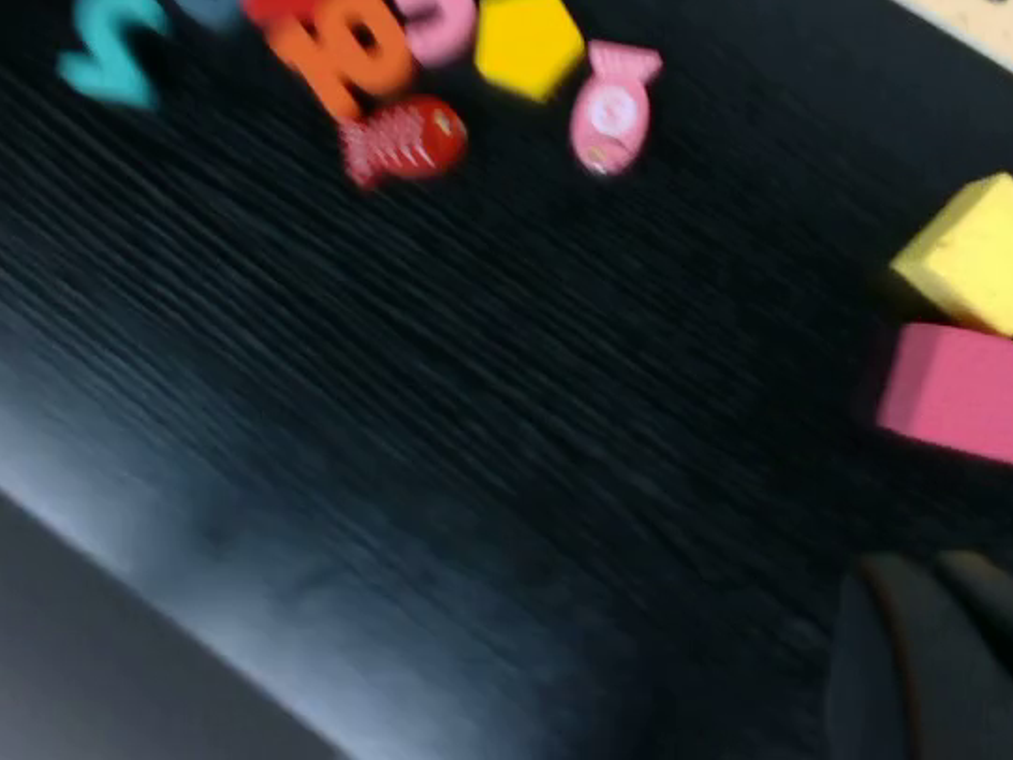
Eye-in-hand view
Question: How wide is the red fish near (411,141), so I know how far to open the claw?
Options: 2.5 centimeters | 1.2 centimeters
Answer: 2.5 centimeters

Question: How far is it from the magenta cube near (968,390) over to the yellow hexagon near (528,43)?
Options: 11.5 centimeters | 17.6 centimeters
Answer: 17.6 centimeters

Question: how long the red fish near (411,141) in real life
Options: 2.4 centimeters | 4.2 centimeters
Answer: 4.2 centimeters

